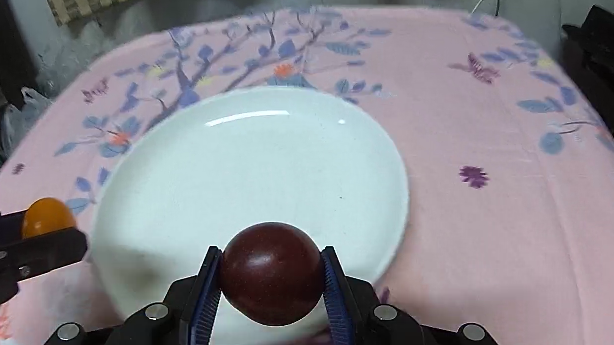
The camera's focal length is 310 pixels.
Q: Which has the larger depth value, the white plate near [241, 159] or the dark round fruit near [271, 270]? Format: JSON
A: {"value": "white plate"}
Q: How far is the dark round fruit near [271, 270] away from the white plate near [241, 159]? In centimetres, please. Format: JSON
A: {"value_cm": 19.4}
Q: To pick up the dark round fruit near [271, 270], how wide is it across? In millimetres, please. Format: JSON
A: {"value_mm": 38}
